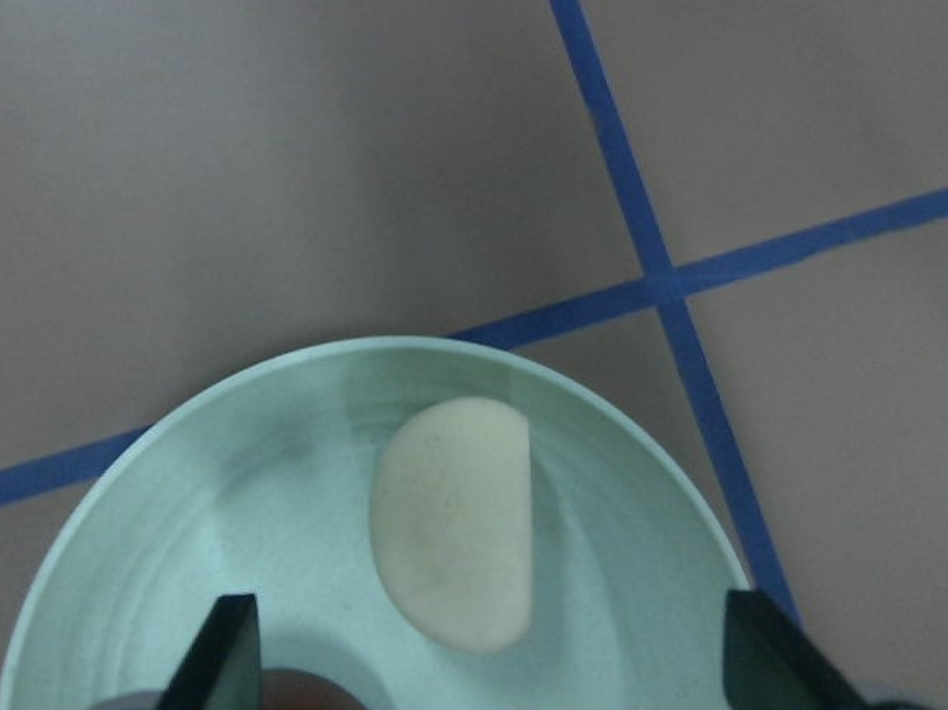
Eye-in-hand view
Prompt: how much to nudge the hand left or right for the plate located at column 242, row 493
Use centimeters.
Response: Around 6.5 centimeters left.

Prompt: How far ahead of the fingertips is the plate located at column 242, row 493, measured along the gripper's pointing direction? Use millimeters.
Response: Looks like 57 millimeters.

